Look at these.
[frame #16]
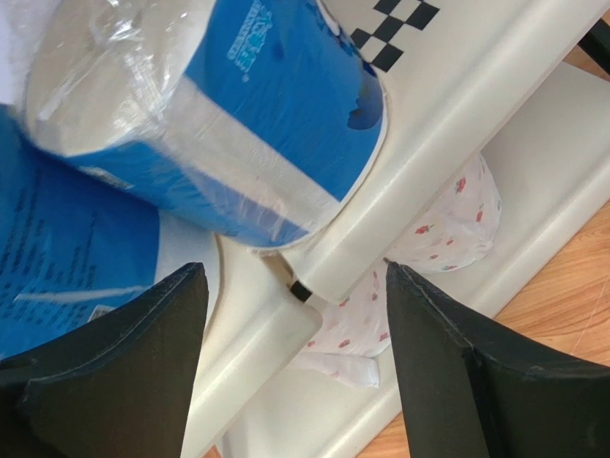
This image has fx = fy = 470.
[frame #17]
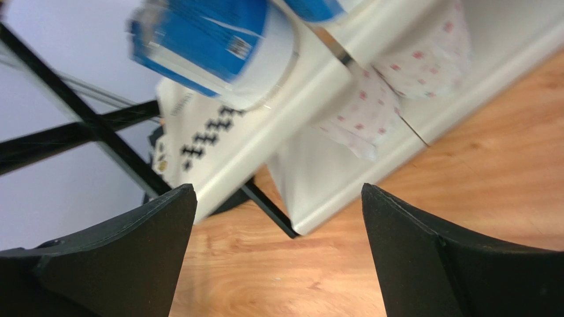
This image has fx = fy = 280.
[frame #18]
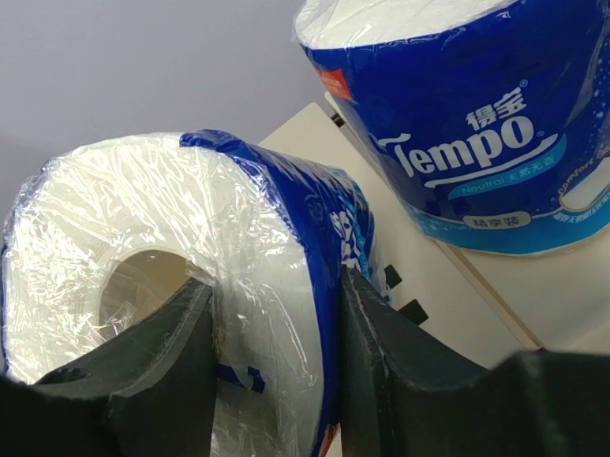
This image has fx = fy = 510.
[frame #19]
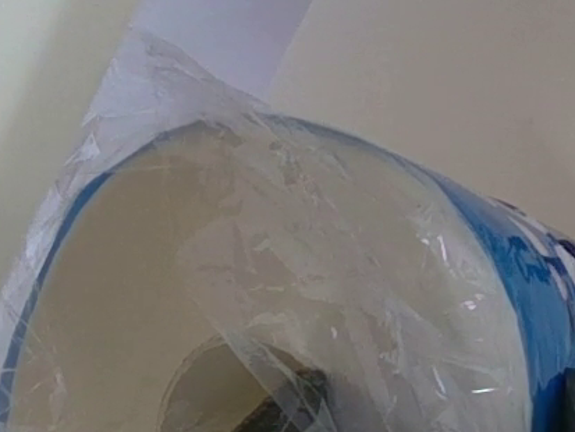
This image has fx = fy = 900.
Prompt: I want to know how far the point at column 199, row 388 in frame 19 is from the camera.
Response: 0.158 m.

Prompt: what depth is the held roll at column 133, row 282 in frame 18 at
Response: 0.134 m.

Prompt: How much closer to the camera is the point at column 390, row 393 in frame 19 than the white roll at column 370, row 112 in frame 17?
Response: 0.213 m.

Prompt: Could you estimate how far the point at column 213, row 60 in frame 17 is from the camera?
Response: 0.205 m.

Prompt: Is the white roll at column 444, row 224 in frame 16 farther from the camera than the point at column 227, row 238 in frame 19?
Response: Yep.

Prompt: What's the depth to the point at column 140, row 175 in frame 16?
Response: 0.144 m.

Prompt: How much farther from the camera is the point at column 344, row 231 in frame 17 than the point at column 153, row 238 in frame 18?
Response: 0.303 m.

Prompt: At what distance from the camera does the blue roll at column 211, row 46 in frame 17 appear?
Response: 0.198 m.

